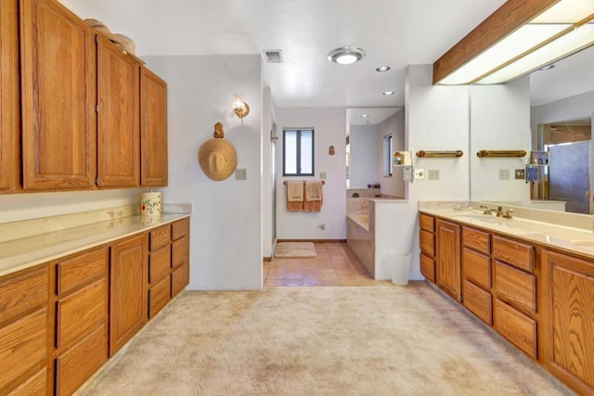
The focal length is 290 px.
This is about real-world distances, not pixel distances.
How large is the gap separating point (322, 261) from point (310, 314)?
1681 mm

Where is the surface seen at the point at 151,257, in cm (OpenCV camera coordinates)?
(-107, 44, 217)

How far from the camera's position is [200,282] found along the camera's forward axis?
117 inches

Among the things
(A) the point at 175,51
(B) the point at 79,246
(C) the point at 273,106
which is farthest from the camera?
(C) the point at 273,106

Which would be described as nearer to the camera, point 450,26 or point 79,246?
point 79,246

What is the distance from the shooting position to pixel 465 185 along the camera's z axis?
3195mm

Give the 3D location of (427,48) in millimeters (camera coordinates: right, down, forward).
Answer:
(1249, -1431, 2822)

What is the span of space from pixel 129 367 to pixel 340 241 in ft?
12.8

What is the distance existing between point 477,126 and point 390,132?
2596 mm

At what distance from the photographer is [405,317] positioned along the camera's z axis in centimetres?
240

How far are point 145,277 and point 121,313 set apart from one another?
312 millimetres

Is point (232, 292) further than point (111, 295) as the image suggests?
Yes

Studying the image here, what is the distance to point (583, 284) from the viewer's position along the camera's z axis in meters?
1.35

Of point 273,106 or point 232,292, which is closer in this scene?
point 232,292

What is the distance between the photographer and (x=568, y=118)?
84.5 inches

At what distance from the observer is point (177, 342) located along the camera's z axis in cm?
204

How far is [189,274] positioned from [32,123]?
194 cm

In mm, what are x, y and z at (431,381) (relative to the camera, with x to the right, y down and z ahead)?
(741, 1016, 1629)

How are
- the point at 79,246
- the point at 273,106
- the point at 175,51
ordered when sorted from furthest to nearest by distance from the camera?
the point at 273,106 > the point at 175,51 > the point at 79,246

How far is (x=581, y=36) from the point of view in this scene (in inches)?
80.4

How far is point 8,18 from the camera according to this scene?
1.28 metres

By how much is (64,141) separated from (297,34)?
75.3 inches

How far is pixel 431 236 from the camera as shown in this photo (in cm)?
292
